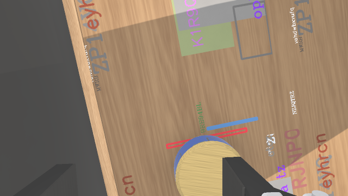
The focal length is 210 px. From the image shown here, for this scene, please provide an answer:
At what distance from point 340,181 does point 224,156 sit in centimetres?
19.1

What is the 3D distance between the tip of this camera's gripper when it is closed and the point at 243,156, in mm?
204

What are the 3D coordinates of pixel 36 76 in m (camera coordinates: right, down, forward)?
(-0.366, -0.057, 0.546)

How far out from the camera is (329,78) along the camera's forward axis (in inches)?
10.91

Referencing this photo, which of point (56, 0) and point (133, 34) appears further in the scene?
point (56, 0)

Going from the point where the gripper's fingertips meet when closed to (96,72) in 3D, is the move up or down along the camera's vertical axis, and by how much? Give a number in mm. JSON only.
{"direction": "up", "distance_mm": 74}

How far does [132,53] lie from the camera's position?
0.258 meters

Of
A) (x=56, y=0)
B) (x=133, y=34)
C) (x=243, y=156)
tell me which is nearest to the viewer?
(x=133, y=34)

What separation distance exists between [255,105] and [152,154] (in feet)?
0.491

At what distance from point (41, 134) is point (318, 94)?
0.591 meters

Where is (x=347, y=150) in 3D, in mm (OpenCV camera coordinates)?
(243, 73, 287)

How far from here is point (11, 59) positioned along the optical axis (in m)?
0.462

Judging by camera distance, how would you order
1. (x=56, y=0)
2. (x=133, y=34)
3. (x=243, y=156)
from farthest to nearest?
(x=56, y=0)
(x=243, y=156)
(x=133, y=34)

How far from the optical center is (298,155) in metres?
0.283

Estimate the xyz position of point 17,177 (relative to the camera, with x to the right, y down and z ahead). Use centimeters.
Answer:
(-31.6, 16.1, 41.4)

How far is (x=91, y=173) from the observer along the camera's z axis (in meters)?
0.771

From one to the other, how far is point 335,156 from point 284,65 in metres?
0.148

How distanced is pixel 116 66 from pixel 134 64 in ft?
0.076

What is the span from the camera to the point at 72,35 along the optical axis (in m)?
0.829

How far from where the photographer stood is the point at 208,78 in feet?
0.874

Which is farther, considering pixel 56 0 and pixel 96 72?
pixel 56 0

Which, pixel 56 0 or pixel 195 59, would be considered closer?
pixel 195 59

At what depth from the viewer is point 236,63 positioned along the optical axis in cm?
26.7

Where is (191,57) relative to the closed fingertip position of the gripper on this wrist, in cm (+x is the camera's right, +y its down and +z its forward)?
(3.5, -9.4, 15.6)

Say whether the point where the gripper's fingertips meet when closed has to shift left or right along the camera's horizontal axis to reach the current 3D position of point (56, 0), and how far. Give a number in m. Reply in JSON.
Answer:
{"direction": "left", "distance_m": 0.425}

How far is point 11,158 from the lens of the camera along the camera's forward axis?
1.341ft

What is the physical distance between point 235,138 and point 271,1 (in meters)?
0.183
